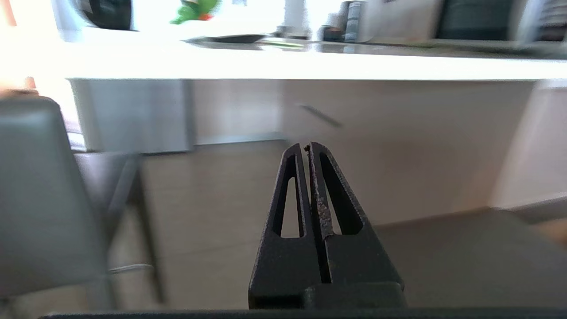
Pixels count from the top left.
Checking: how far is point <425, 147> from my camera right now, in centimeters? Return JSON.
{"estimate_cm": 102.0}

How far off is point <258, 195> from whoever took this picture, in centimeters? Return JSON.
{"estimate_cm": 173.0}

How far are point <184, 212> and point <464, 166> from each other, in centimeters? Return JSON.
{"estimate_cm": 130.9}

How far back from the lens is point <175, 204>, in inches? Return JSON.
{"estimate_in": 63.2}

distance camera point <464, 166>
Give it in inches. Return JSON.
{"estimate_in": 34.5}

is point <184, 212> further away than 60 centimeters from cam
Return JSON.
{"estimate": true}

